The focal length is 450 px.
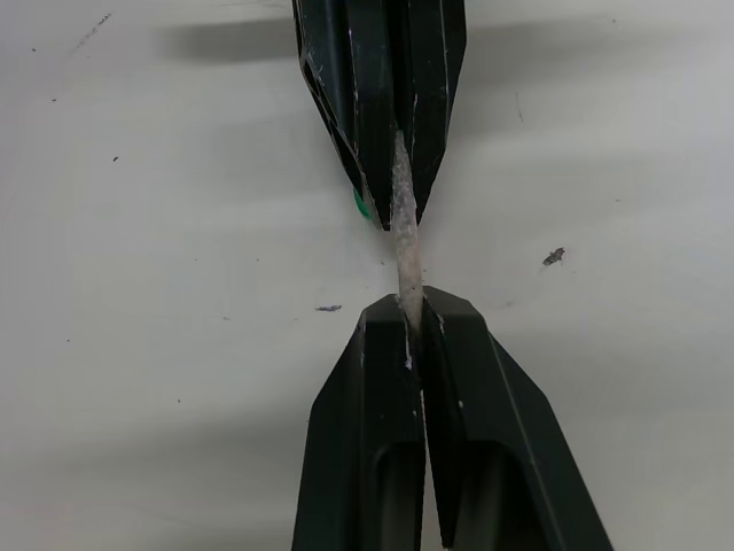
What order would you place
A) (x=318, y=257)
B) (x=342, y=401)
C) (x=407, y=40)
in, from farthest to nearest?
(x=318, y=257), (x=407, y=40), (x=342, y=401)

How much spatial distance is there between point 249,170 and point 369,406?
8.5 cm

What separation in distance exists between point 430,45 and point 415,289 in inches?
1.95

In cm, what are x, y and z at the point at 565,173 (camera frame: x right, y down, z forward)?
(5.6, -2.8, 12.6)

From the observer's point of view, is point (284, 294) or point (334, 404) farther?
point (284, 294)

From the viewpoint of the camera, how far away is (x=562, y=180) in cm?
12.5

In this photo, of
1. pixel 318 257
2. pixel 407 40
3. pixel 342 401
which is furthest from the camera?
pixel 318 257

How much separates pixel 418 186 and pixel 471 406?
0.173 ft

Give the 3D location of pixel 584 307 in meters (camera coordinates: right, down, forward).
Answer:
(0.055, 0.009, 0.114)

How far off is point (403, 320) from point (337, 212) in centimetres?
5.2

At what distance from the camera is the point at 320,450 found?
61mm

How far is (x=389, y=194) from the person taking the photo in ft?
0.315

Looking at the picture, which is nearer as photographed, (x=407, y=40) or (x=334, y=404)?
(x=334, y=404)

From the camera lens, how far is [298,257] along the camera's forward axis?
0.384 feet

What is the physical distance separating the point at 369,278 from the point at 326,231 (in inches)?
0.68

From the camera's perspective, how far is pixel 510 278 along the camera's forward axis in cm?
11.5

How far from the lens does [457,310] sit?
3.11 inches

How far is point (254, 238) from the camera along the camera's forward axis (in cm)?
11.8

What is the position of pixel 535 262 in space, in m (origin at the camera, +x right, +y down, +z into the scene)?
(0.044, -0.003, 0.117)

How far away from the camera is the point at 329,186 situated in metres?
0.124

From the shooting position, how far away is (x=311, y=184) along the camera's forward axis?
0.406 ft

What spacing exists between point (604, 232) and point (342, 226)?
0.235 ft

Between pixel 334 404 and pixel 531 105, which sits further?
pixel 531 105
